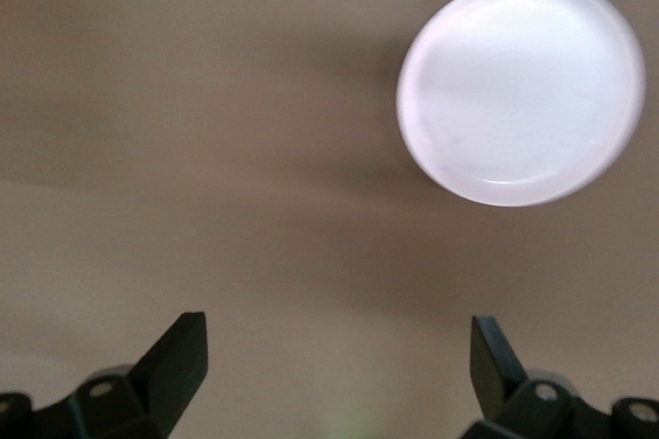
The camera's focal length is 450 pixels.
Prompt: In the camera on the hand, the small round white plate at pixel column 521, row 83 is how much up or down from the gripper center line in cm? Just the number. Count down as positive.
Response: -10.0

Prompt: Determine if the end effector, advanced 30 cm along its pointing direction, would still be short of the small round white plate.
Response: no

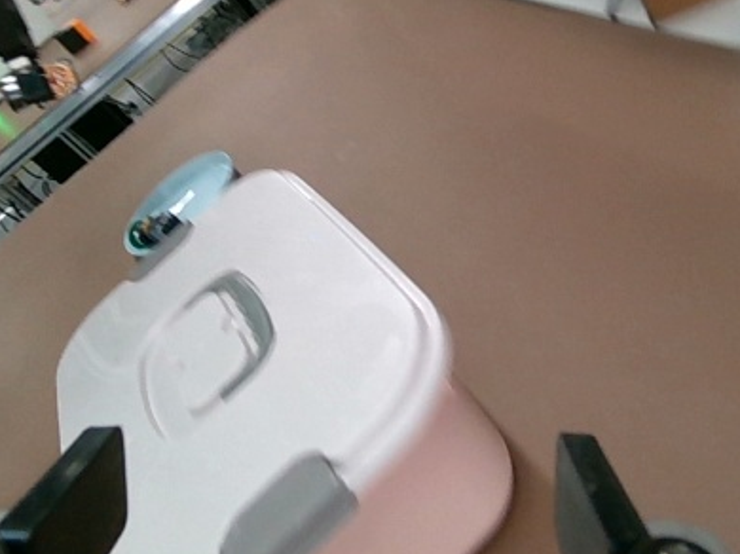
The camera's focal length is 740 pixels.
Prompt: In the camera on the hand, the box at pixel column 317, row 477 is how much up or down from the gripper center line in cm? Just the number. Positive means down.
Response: 9.4

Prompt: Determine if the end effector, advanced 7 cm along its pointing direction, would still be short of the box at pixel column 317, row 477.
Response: yes

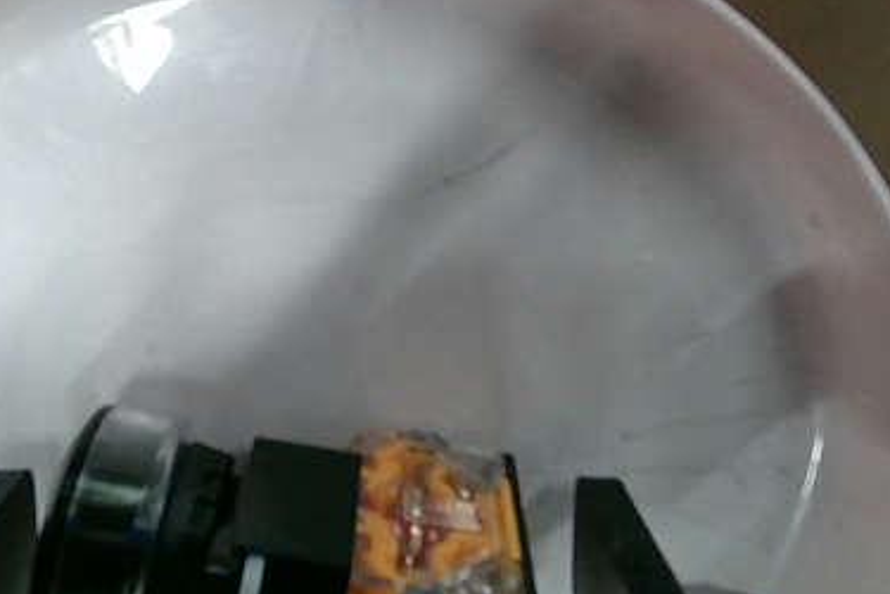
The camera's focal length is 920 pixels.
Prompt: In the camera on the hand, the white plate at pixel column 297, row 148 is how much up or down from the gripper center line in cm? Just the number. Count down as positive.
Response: -6.5

